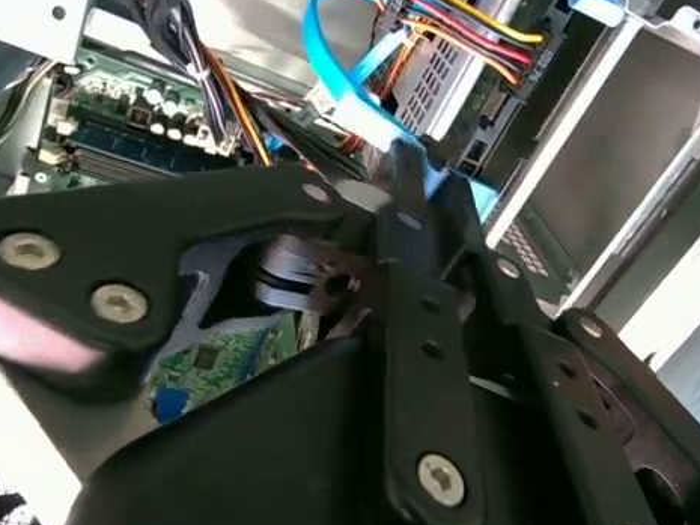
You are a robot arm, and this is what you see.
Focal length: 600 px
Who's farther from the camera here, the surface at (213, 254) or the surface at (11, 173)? the surface at (11, 173)
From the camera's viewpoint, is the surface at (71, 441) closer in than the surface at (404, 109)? yes
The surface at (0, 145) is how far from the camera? 337 mm
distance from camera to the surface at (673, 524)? 91 mm
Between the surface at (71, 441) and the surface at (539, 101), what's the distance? 181 mm
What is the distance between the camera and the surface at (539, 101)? 201 mm
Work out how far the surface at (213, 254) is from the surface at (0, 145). 308 mm
